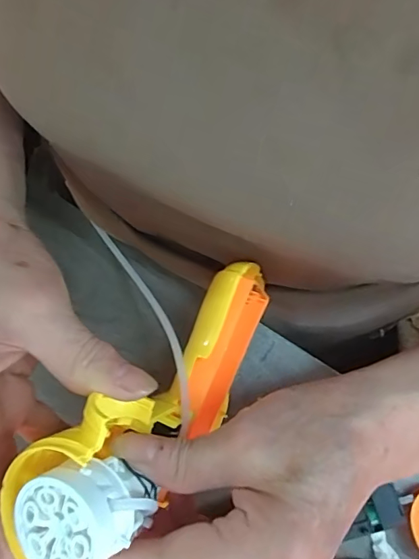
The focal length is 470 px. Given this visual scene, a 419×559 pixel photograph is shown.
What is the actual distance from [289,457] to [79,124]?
14.6cm

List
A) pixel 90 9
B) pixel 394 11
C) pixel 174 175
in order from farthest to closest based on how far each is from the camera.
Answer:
pixel 174 175, pixel 90 9, pixel 394 11

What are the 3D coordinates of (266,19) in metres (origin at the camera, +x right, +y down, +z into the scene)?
(0.016, -0.074, 0.146)

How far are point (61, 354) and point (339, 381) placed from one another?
0.344ft

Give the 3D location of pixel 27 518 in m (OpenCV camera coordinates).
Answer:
(-0.061, 0.080, 0.147)

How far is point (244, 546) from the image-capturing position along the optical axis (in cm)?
14.4

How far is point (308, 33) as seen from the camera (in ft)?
0.475

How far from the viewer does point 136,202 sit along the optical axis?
0.745 ft

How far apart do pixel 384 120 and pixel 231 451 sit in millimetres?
115

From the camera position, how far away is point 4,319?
160 millimetres

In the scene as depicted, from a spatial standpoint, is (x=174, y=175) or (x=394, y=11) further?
(x=174, y=175)

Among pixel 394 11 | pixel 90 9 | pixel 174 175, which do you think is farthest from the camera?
pixel 174 175

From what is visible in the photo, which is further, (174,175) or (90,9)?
(174,175)

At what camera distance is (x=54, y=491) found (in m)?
0.143

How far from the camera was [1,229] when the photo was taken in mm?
183

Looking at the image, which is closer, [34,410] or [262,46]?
[262,46]

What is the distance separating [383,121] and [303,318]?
14.9cm

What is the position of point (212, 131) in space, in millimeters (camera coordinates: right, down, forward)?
(0, -50, 170)

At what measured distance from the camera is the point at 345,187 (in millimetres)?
166

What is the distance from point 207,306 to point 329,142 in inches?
3.95

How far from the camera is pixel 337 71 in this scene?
0.148m

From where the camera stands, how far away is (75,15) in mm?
161
